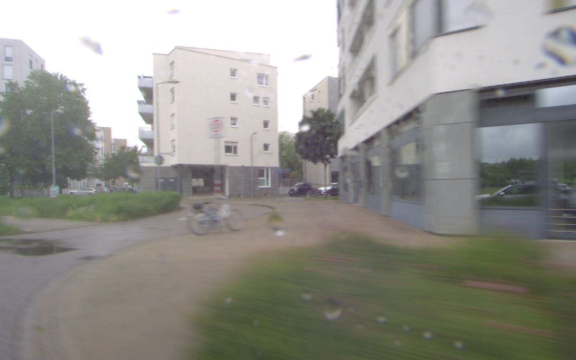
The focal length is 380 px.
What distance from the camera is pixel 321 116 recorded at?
3481 cm

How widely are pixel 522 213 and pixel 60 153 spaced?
5372 cm

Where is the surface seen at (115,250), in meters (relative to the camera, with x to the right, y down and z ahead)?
(-4.08, 1.62, 9.29)

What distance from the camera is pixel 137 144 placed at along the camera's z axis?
209ft

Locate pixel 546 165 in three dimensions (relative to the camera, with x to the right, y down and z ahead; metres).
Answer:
(5.53, -0.30, 7.80)

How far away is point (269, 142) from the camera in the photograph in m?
47.7

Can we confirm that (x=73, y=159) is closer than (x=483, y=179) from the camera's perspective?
No

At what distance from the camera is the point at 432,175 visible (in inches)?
362

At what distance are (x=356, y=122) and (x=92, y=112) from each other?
4192 cm

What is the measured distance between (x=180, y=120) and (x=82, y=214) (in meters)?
25.3

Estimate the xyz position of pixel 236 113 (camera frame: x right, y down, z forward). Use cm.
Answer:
(-603, -752, 4539)

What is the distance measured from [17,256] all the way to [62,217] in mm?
10813

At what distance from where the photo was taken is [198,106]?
1693 inches

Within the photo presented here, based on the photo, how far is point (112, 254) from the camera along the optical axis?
28.9 ft

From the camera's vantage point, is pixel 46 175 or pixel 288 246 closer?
pixel 288 246

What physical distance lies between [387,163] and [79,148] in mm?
49139

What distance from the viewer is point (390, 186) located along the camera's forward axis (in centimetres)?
1408

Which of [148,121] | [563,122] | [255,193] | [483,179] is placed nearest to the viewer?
[563,122]

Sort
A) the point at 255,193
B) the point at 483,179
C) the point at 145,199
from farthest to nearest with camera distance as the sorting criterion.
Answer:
the point at 255,193 → the point at 145,199 → the point at 483,179

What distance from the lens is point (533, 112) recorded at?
792 cm

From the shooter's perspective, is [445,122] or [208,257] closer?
[208,257]

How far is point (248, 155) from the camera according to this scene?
151 feet

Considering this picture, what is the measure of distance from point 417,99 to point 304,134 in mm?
24747
